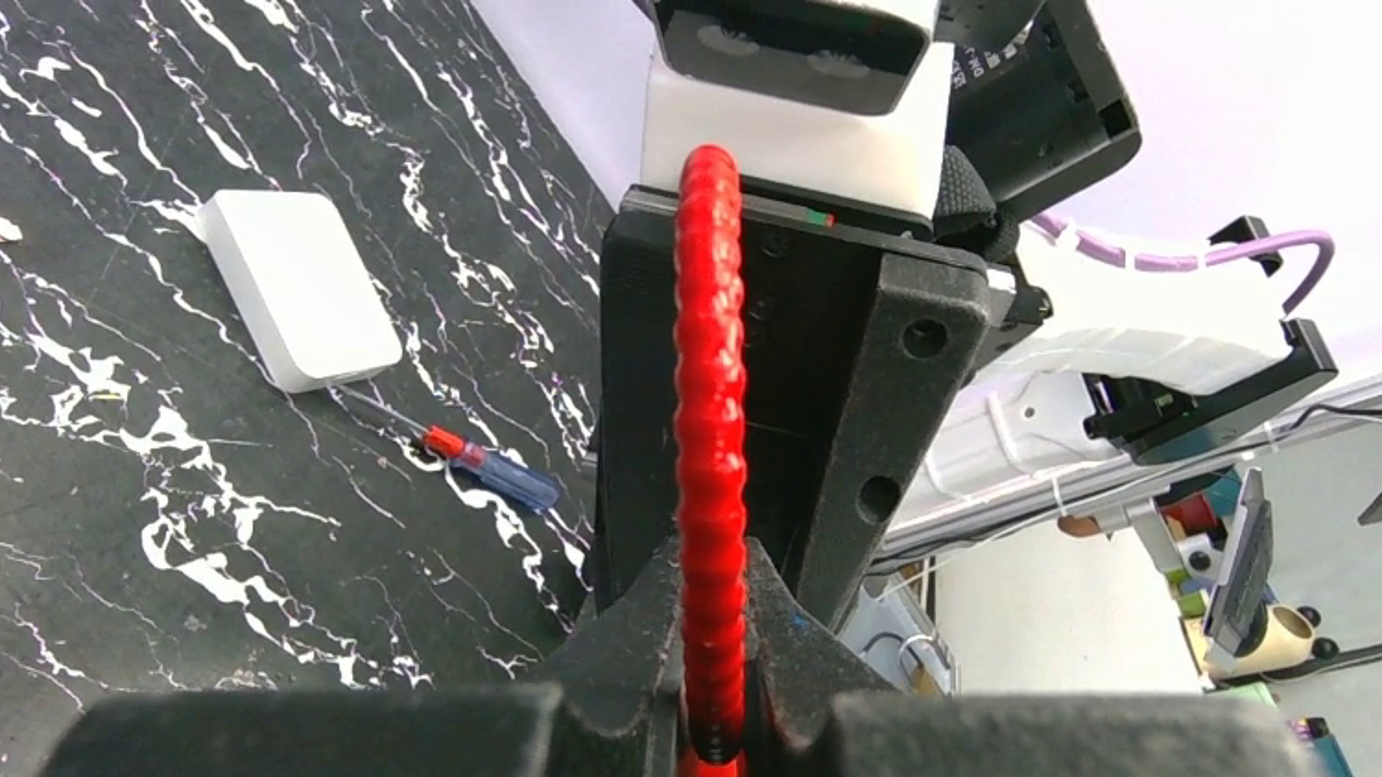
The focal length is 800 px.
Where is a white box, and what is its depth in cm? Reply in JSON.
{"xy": [277, 239], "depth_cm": 41.0}
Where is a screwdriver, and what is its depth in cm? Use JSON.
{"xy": [526, 488], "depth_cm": 51.6}
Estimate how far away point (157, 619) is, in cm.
32.3
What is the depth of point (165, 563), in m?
0.333
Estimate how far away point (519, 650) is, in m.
0.479
